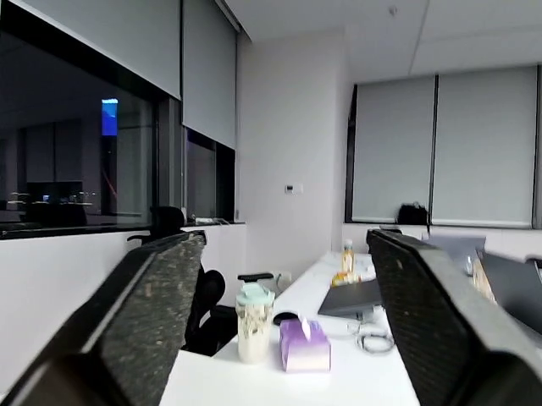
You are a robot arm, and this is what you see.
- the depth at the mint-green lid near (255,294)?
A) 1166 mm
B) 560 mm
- B) 560 mm
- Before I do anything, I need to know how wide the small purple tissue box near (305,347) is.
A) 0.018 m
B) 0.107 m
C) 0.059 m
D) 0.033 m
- B) 0.107 m
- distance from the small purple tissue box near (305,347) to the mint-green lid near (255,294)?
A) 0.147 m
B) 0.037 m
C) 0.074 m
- A) 0.147 m
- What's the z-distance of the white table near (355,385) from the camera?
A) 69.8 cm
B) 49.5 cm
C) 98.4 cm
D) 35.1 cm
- B) 49.5 cm
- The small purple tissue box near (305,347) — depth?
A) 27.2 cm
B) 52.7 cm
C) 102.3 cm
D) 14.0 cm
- B) 52.7 cm
